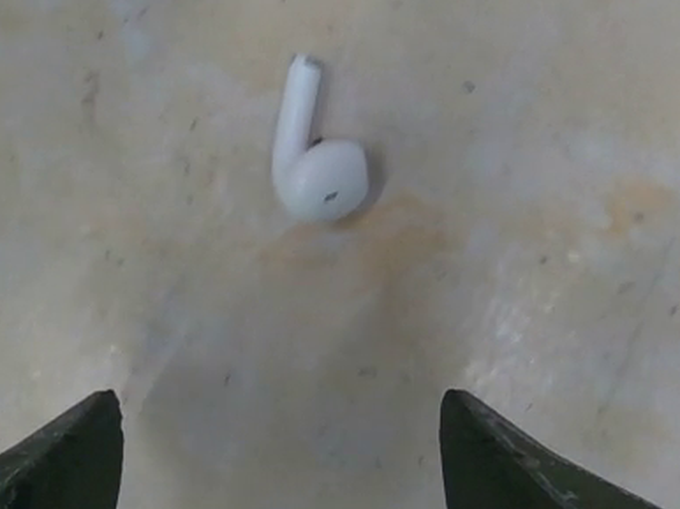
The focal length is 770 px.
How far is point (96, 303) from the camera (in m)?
0.158
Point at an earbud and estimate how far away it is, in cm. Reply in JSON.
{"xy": [319, 171], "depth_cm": 15.3}
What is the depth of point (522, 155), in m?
0.153
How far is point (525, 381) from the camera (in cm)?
16.1
